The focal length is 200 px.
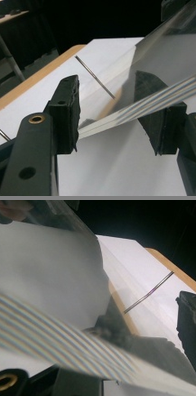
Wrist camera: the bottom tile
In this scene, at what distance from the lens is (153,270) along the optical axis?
0.495 meters

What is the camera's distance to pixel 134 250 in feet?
1.936

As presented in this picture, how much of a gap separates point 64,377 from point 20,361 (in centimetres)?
18.4

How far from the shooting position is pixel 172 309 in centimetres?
36.5

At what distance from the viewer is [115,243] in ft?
1.935

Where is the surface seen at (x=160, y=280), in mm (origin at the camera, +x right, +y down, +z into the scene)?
(152, -44, 461)

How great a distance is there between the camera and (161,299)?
38.6cm

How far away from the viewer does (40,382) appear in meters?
0.064

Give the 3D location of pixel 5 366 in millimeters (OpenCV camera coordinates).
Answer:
(-89, 68, 212)

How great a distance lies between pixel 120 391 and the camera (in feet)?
0.685

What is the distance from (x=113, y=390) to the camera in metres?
0.210

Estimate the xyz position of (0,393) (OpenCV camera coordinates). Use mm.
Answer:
(-24, 24, 55)

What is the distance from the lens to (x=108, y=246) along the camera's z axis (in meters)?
0.555
